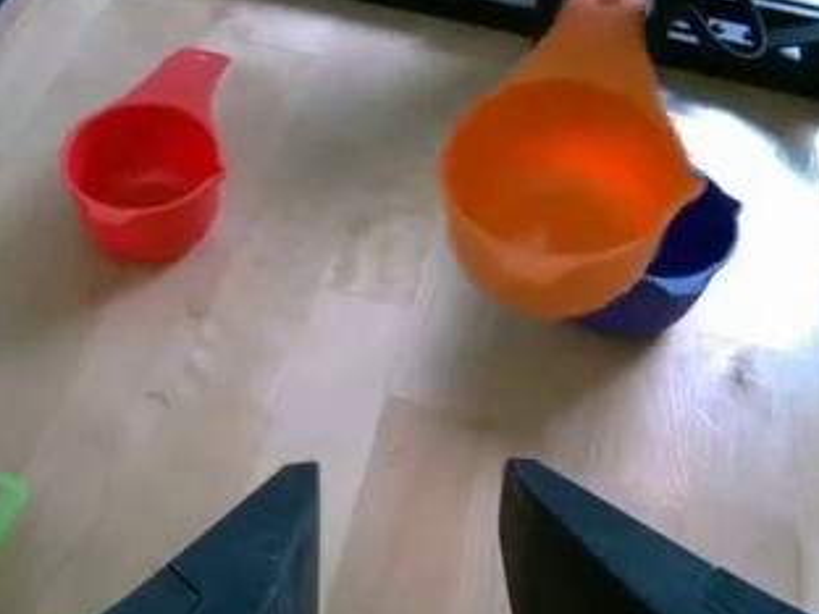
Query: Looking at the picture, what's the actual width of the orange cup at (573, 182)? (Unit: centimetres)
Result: 9.3 centimeters
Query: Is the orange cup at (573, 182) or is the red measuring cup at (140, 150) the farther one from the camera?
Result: the red measuring cup
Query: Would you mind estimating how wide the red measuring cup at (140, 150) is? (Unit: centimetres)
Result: 7.4 centimeters
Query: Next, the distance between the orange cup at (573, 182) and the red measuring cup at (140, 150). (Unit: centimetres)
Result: 23.5 centimeters
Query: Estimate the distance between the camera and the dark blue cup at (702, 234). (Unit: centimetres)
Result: 39.1 centimeters
